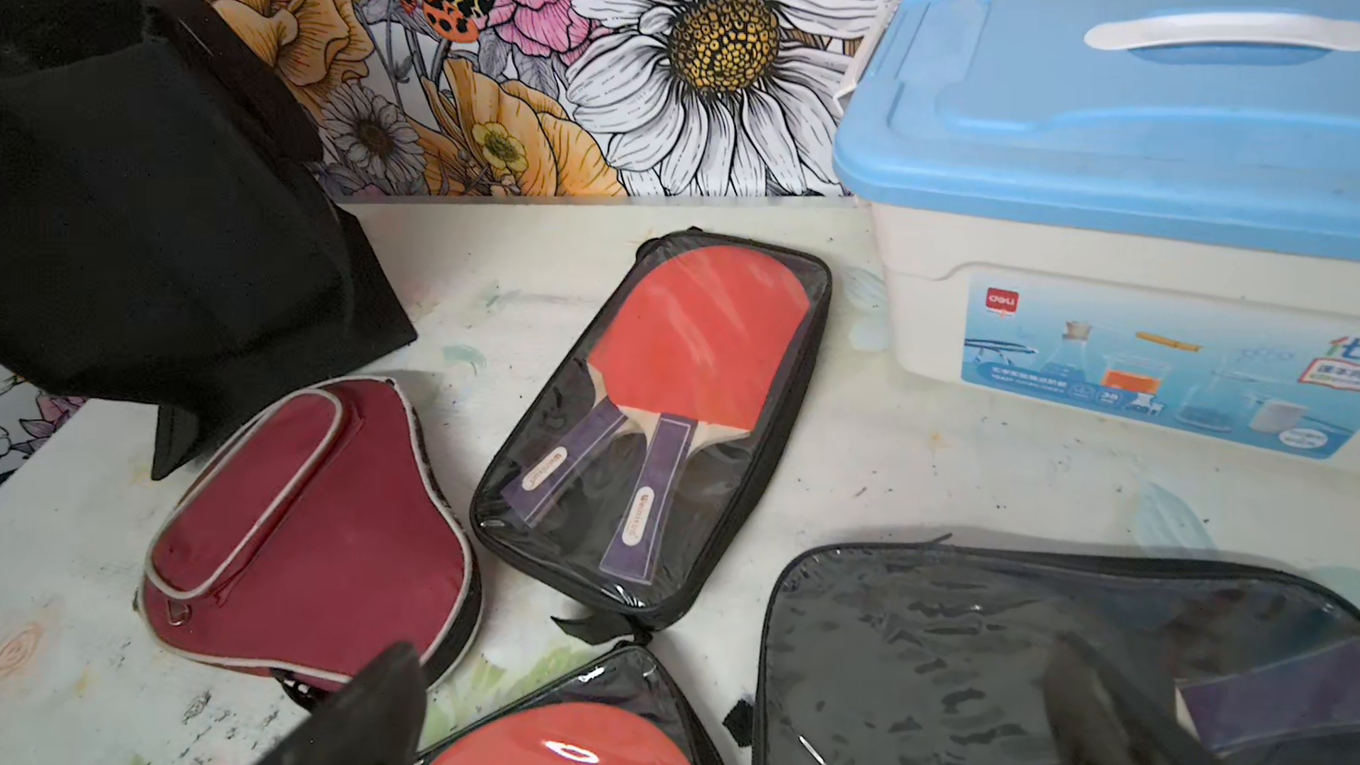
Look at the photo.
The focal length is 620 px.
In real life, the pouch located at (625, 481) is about 27.4cm long.
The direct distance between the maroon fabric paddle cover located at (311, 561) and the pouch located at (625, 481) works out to 20.0cm.
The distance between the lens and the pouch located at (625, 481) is 39.3cm.
